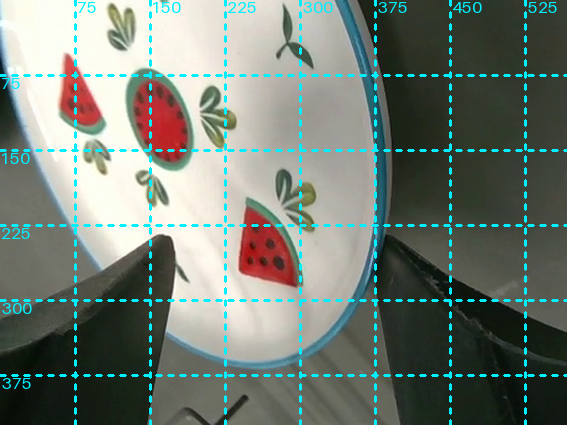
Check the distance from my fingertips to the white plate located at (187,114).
6.9 cm
